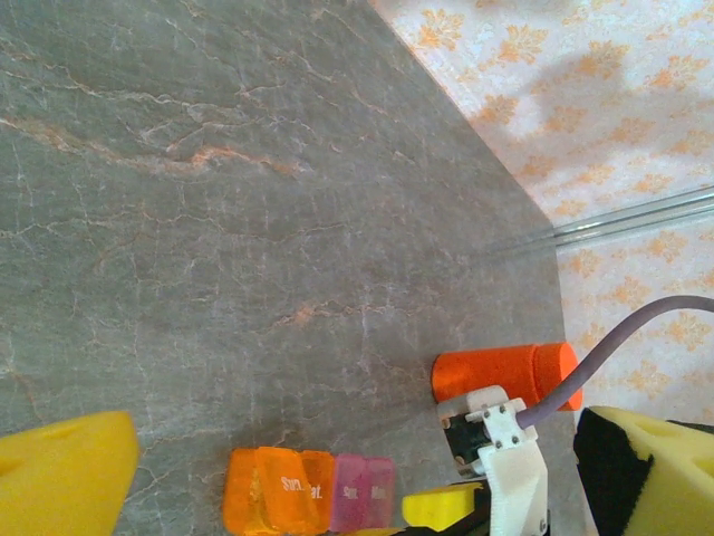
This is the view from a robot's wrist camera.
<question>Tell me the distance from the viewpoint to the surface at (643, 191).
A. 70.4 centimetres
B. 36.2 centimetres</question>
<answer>A.</answer>
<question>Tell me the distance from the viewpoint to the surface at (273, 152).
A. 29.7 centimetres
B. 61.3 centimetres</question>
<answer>A.</answer>
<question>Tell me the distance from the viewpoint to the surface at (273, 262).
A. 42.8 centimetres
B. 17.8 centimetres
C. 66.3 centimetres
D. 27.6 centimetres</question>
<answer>D.</answer>
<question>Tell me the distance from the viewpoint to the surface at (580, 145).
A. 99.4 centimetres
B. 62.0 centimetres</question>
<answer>B.</answer>
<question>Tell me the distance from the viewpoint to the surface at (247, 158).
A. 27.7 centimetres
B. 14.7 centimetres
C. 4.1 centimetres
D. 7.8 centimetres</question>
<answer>A.</answer>
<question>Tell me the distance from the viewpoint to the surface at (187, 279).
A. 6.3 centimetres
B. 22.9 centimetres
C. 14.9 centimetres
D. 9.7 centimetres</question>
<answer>B.</answer>
